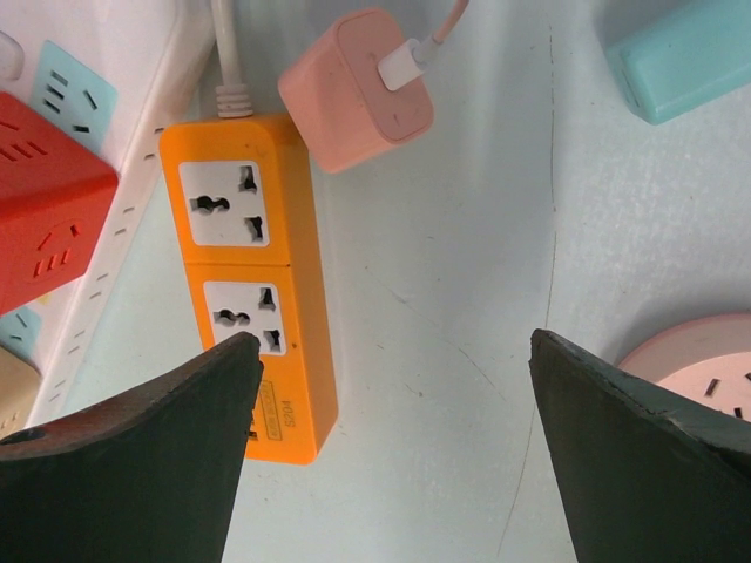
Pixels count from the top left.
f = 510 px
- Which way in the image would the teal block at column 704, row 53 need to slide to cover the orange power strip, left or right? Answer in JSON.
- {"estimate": "left"}
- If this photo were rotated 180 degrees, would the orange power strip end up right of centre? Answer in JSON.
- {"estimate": "yes"}
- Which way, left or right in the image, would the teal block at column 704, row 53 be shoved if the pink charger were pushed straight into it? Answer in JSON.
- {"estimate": "right"}
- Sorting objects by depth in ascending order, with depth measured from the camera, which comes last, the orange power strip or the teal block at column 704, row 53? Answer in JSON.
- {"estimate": "the orange power strip"}
